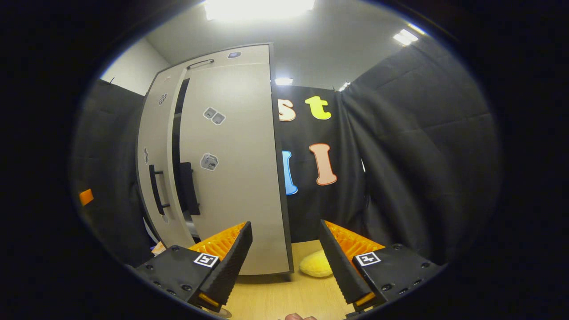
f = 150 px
Check which of the spot at (288,86) and the spot at (379,90) is farther from the camera.

The spot at (288,86).

Give me the direct distance from the spot at (230,164) to the spot at (288,86). Report lengths in cm.

106.2 centimeters.

Please tell me the depth of the spot at (270,170) as seen from the camera. Report lengths in cm.

34.7 centimeters.

Compared to the spot at (194,77), how much farther from the lens is the spot at (329,160)? Report lengths in cm.

67.0 centimeters.

From the camera's viewpoint, is the spot at (334,213) closer in than the spot at (230,164)? (yes/no)

No.

